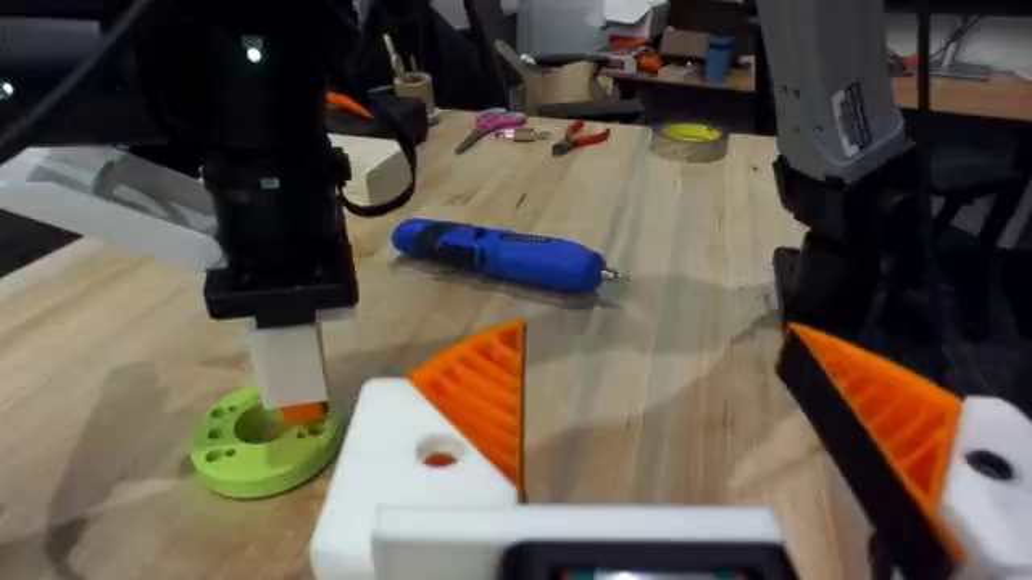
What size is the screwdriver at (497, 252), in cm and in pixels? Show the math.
Physical span: about 21.4 cm
Edge pixels: (394, 232), (617, 276)
Span in the image = sqrt((617 - 394)^2 + (276 - 232)^2) = 227 px
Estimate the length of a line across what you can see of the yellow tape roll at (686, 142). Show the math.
Physical span: about 10.2 cm
Edge pixels: (651, 138), (726, 146)
Span in the image = sqrt((726 - 651)^2 + (146 - 138)^2) = 75 px
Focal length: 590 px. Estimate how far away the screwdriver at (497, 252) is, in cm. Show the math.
Depth = focal length * physical span / span in the image = 590 * 21.4 / 227 = 55.6 cm
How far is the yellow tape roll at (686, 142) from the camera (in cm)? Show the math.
Depth = focal length * physical span / span in the image = 590 * 10.2 / 75 = 80.2 cm
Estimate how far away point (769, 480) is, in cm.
35.0
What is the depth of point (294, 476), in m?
0.339
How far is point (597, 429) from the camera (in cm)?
38.5
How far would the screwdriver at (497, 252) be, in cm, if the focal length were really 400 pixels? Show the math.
Depth = focal length * physical span / span in the image = 400 * 21.4 / 227 = 37.7 cm
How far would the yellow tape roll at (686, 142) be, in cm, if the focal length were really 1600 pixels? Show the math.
Depth = focal length * physical span / span in the image = 1600 * 10.2 / 75 = 217.6 cm
